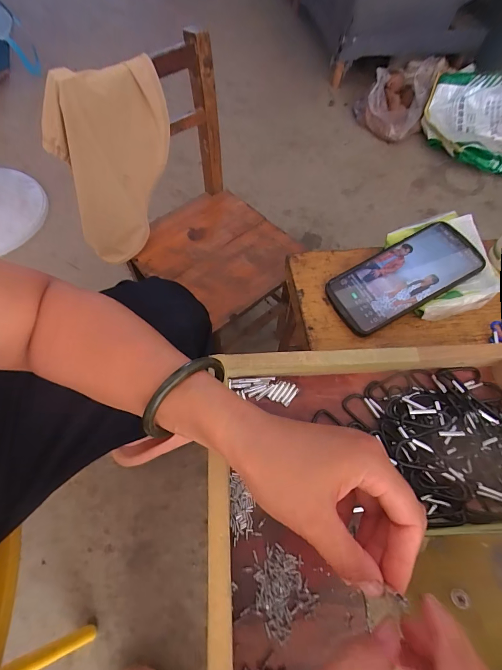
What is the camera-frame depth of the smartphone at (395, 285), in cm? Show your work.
Edge pixels: (338, 315), (469, 241)
Real size across the view ≈ 17.2 cm
Size in pixels = √((469 − 338)² + (315 − 241)²) = 150 px
Focal length ≈ 340 px
Distance from the camera = focal length × real size / size in pixels = 340 × 17.2 / 150 = 39.0 cm
